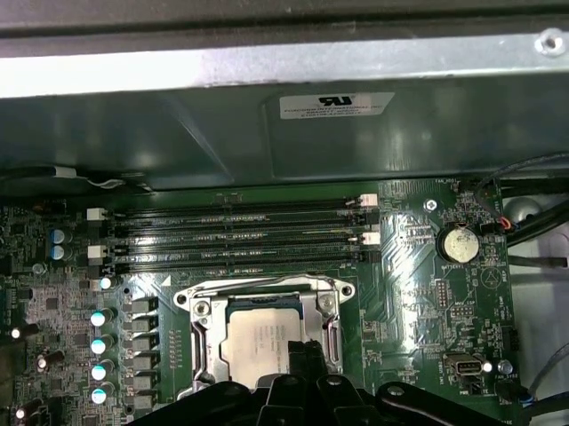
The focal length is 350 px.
1. Checking: how far is the point at (494, 403) from my camera right now?
From where the picture was taken, the point at (494, 403) is about 19.8 cm away.
2. Camera distance of the point at (370, 169)?
Measured from the camera, the point at (370, 169) is 18.0 cm away.
3. Camera distance of the round coin battery?
By my estimate, the round coin battery is 19.9 cm from the camera.
